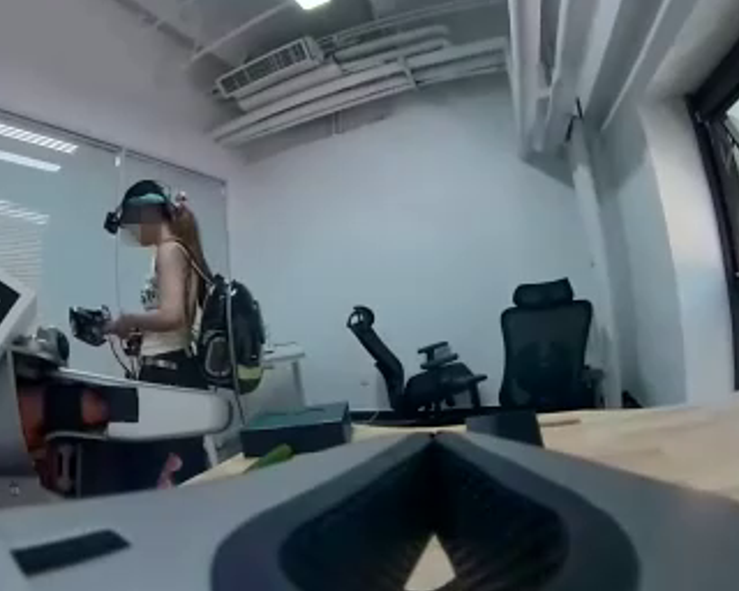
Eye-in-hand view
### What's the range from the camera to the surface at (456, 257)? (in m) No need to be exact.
~2.50 metres

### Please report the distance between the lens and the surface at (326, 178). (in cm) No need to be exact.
~295 centimetres

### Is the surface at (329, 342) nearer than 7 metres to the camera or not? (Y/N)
Y

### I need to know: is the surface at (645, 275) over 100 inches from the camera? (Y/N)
N

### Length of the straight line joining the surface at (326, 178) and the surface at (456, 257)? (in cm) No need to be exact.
~133 centimetres

